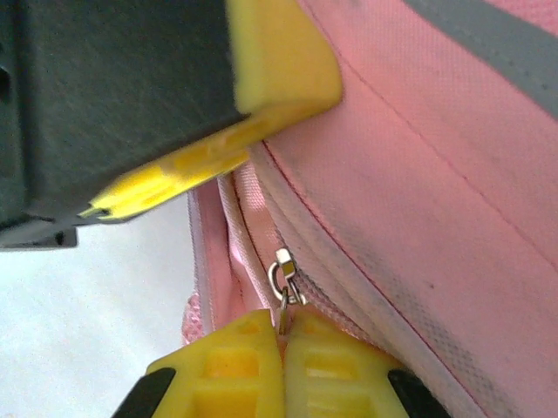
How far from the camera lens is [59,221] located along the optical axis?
61 mm

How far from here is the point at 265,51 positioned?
0.060 m

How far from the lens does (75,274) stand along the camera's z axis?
0.271m

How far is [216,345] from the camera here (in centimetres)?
7.3

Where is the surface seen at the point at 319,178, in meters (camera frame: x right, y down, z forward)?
(0.010, -0.007, 0.081)

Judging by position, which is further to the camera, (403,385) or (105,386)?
(105,386)

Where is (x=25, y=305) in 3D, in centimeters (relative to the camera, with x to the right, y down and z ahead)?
(-21.4, 8.3, 28.9)

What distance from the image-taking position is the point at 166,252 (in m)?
0.241

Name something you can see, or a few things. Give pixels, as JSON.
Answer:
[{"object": "backpack", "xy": [418, 174]}]

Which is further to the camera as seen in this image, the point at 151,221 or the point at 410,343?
the point at 151,221

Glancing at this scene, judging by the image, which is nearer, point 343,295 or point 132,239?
point 343,295

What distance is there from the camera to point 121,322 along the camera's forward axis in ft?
0.815

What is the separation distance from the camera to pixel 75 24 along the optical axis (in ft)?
0.169

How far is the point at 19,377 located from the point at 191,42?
343 millimetres

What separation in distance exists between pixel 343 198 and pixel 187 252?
0.176m

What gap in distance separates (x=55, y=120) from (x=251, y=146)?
4.3cm

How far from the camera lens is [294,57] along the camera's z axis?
6.7 cm

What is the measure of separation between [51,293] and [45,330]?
30 millimetres
